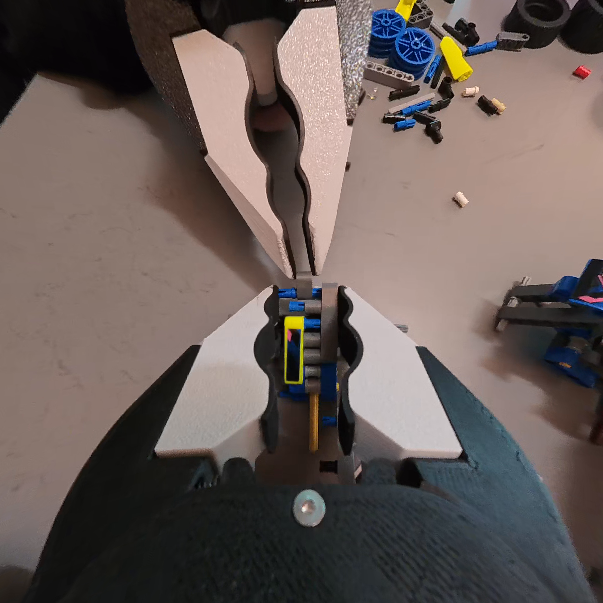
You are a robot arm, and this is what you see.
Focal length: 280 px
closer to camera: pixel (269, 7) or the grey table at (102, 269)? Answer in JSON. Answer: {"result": "pixel (269, 7)"}
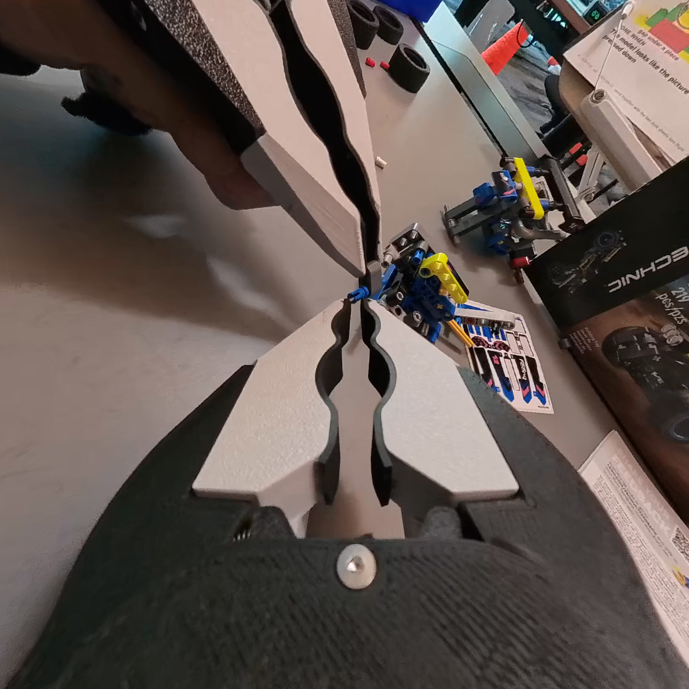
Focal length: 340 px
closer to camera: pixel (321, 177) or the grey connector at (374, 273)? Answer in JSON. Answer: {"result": "pixel (321, 177)"}
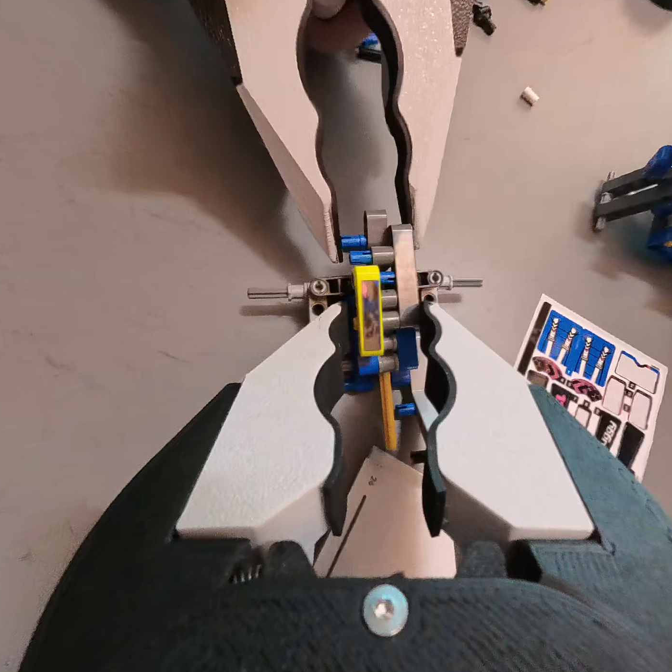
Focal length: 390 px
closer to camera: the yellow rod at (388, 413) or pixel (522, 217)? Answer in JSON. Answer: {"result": "yellow rod at (388, 413)"}
